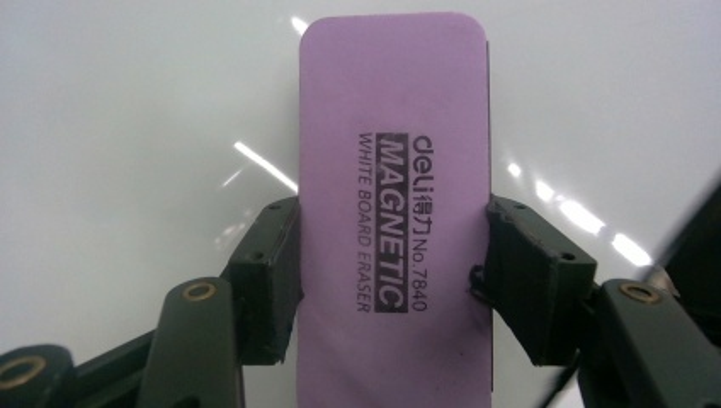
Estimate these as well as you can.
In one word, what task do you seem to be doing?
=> Grasping
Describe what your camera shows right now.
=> A purple Deli magnetic whiteboard eraser sits between the two dark fingers of my gripper. Behind it is a glossy white surface with bright streaks of reflected light.
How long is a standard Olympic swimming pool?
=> 50 metres
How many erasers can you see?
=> There is one eraser in view.
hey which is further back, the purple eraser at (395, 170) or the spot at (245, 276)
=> the purple eraser at (395, 170)
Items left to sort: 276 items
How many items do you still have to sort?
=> 276 items
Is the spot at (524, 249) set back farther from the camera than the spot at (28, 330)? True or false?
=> false
